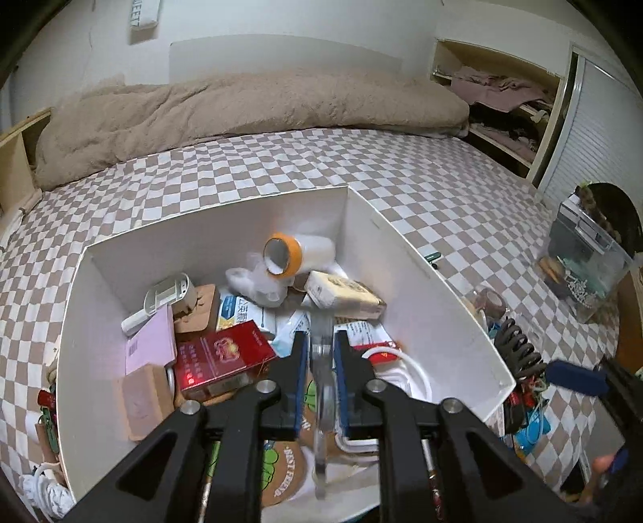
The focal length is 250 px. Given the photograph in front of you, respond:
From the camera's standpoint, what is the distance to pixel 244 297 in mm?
282

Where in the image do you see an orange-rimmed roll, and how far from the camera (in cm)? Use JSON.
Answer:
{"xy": [281, 254], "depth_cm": 24.7}

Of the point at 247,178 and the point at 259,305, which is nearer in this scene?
the point at 259,305

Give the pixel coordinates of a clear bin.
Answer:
[583,262]

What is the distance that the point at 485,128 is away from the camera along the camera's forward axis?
3.068 ft

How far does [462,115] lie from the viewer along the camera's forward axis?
0.873 meters

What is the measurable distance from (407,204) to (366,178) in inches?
4.93

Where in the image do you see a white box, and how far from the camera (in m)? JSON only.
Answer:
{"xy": [450, 306], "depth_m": 0.178}

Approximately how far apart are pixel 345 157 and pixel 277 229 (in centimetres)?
46.6

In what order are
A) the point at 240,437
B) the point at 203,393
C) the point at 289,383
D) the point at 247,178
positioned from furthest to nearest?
the point at 247,178
the point at 203,393
the point at 289,383
the point at 240,437

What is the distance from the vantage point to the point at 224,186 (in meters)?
0.461

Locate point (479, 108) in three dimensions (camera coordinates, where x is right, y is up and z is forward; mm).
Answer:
(894, 928, 915)

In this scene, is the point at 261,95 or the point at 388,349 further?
the point at 261,95

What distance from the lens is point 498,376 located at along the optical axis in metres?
0.135

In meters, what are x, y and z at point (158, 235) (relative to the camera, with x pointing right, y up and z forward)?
(-0.159, 0.040, 0.207)

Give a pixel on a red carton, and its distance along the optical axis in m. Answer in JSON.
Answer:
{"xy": [221, 358], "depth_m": 0.189}

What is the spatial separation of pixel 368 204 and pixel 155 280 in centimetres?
25.2

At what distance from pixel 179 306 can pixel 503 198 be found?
909 mm

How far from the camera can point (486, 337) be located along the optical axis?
0.147 m

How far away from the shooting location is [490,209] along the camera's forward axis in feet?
1.782

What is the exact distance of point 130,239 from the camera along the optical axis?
7.53 inches
